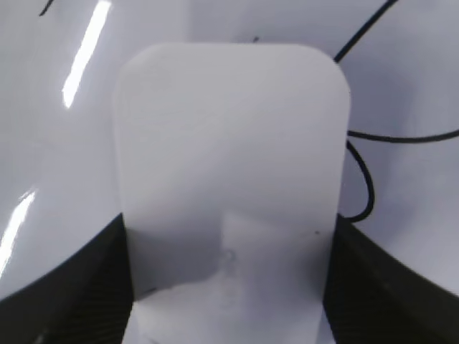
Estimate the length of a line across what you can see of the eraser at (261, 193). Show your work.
Actual size: about 6.1 cm
Endpoints: (120, 193), (339, 193)
Apparent size = 339 - 120 = 219 px
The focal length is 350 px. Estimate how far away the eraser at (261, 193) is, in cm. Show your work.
Depth = focal length * actual size / apparent size = 350 * 6.1 / 219 = 9.7 cm
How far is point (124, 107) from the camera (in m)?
0.092
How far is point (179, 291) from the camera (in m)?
0.108
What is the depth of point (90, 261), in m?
0.084
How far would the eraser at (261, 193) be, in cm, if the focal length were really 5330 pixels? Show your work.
Depth = focal length * actual size / apparent size = 5330 * 6.1 / 219 = 148.5 cm
